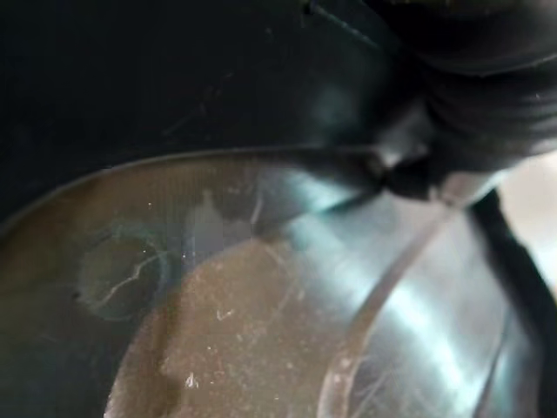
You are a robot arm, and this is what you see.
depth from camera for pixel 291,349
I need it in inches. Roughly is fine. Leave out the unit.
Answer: 3
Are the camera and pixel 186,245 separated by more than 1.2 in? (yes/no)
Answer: Yes
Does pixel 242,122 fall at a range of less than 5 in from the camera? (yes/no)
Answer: Yes
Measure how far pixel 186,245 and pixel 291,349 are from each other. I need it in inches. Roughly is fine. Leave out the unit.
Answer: 2
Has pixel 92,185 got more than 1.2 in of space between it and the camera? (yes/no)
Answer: Yes
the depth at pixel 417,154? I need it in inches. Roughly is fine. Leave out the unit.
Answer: 3
